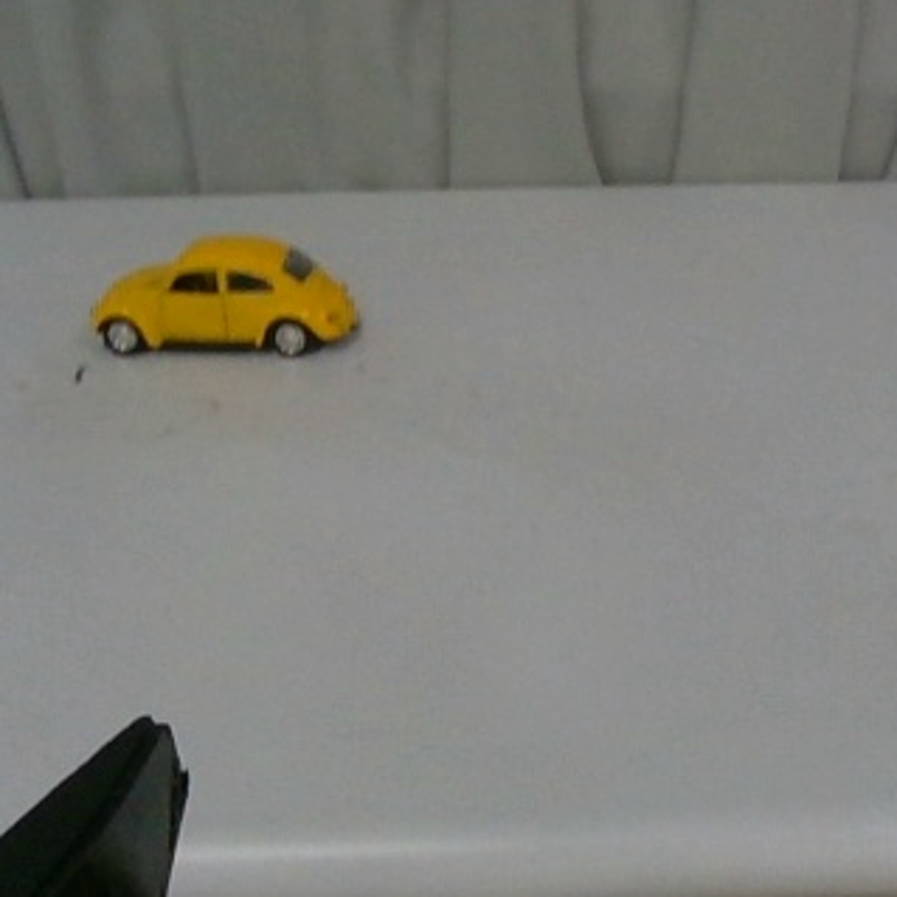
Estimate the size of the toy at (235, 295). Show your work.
Physical size ≈ 11.0 cm
Endpoints: (108, 295), (347, 295)
Apparent size = 347 - 108 = 239 px
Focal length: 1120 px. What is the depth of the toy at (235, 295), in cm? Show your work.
Distance from the camera = focal length × physical size / apparent size = 1120 × 11.0 / 239 = 51.5 cm
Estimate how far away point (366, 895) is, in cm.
31.5
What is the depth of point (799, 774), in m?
0.332
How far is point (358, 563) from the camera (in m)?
0.418
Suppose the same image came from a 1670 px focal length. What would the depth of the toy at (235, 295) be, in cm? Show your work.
Distance from the camera = focal length × physical size / apparent size = 1670 × 11.0 / 239 = 76.9 cm
